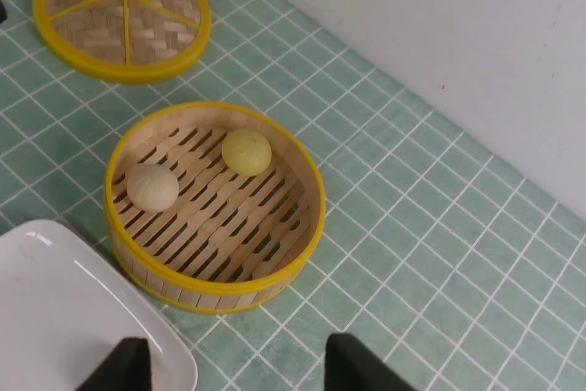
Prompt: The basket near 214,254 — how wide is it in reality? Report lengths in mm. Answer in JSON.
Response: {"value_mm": 219}

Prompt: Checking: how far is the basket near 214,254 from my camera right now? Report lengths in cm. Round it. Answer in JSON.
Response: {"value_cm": 57}

